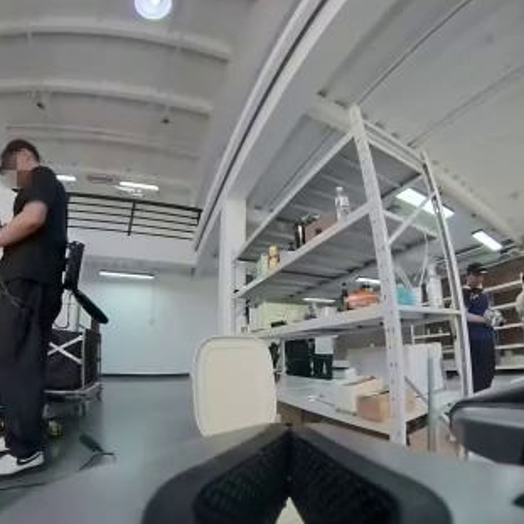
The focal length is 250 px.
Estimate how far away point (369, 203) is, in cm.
94.0
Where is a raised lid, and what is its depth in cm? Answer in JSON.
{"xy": [233, 384], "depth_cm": 53.5}
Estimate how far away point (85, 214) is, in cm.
378.3
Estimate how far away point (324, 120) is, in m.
1.786
